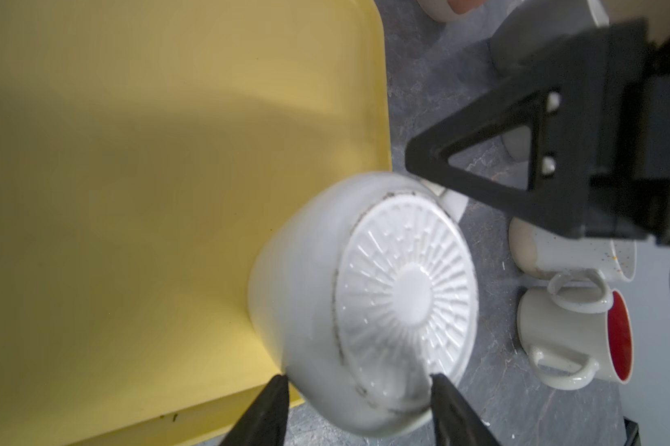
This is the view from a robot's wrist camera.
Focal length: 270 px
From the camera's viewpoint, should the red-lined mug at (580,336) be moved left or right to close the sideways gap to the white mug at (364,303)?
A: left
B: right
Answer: A: left
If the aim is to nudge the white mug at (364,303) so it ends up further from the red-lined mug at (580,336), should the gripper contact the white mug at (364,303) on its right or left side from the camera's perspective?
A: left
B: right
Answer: B: right
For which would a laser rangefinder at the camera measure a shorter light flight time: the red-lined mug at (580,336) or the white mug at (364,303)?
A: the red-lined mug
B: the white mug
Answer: B: the white mug
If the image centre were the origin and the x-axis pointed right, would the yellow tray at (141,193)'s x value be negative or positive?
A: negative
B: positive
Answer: A: negative
